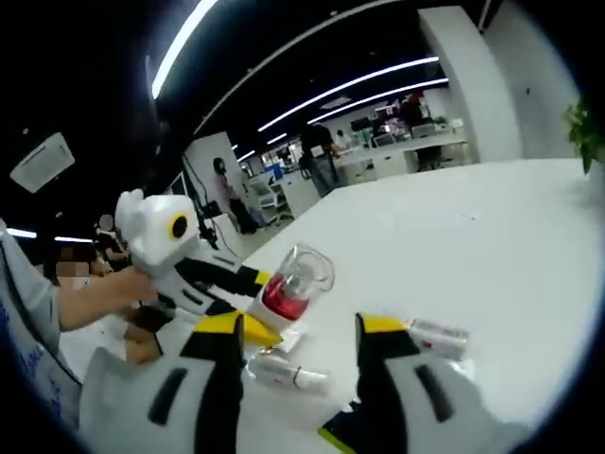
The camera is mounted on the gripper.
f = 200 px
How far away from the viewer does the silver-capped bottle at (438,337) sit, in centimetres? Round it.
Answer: 16cm
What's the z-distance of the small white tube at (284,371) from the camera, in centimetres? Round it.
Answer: 20cm
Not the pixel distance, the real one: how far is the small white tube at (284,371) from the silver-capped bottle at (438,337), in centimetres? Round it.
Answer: 19cm
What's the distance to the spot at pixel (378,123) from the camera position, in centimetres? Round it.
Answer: 399cm
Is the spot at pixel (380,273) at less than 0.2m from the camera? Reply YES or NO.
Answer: NO
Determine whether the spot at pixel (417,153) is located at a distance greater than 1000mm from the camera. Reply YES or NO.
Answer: YES
